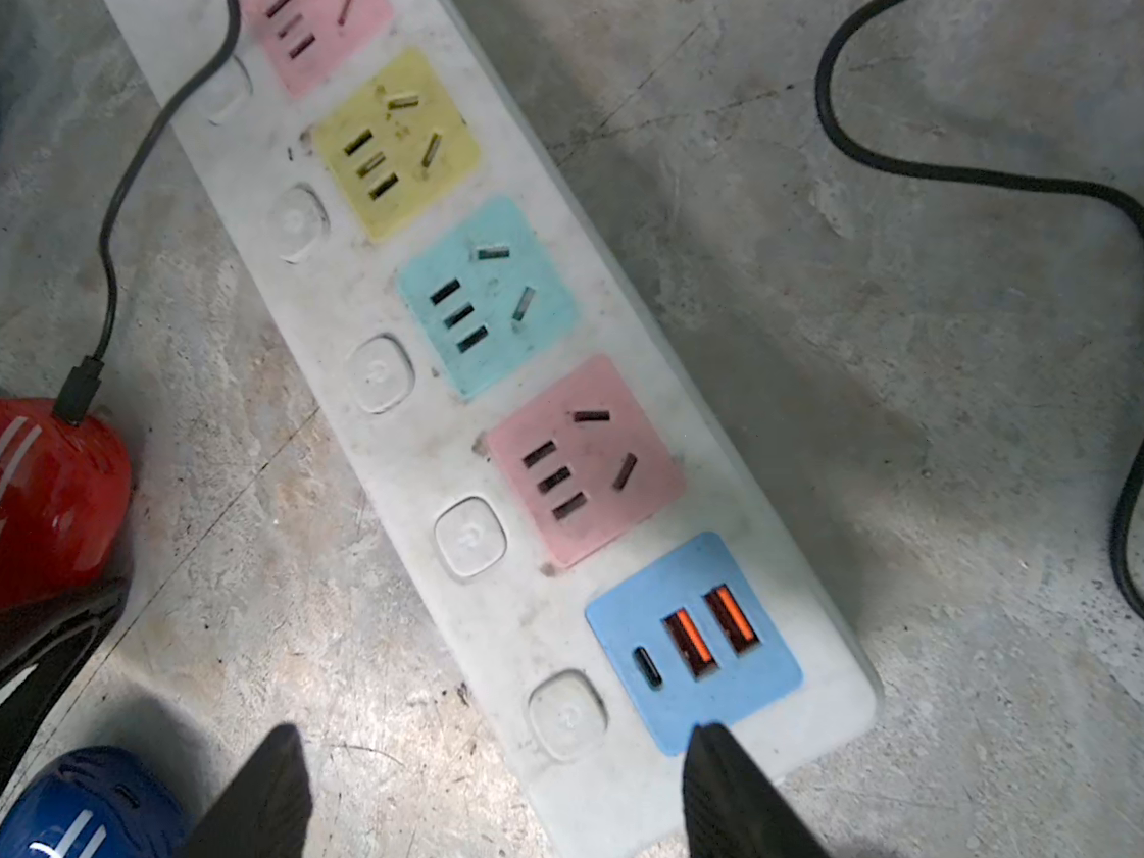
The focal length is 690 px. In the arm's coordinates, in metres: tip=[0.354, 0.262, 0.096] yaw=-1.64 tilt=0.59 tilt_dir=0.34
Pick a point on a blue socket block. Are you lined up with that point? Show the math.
Blue socket block: pixel (687, 634)
Where the gripper would land: (555, 636)
Gap right in the image ~ 0.029 m
Gap up in the image ~ 0.002 m
Image right, in the arm's axes = (cos(yaw), sin(yaw)) = (cos(-1.64), sin(-1.64)) = (-0.069, -0.998)
Image up, in the arm's axes = (-sin(yaw), cos(yaw)) = (0.998, -0.069)
Move = gap right * image right + gap up * image up = 0.029 * (-0.069, -0.998) + 0.002 * (0.998, -0.069) = (0.000, -0.029) m
Target = tip + move = (0.354, 0.262) + (0.000, -0.029) = (0.354, 0.233) m
Distance to move = sqrt(0.000**2 + (-0.029)**2) = 0.029 m
Lined up (within 0.02 m)? 0.029 >= 0.02, so no
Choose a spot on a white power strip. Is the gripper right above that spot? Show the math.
White power strip: pixel (462, 319)
Where the gripper would land: (555, 636)
Gap right in the image ~ -0.022 m
Gap up in the image ~ 0.068 m
Image right, in the arm's axes = (cos(yaw), sin(yaw)) = (cos(-1.64), sin(-1.64)) = (-0.069, -0.998)
Image up, in the arm's axes = (-sin(yaw), cos(yaw)) = (0.998, -0.069)
Move = gap right * image right + gap up * image up = -0.022 * (-0.069, -0.998) + 0.068 * (0.998, -0.069) = (0.069, 0.017) m
Target = tip + move = (0.354, 0.262) + (0.069, 0.017) = (0.423, 0.279) m
Distance to move = sqrt(0.069**2 + 0.017**2) = 0.071 m
Lined up (within 0.02 m)? 0.071 >= 0.02, so no
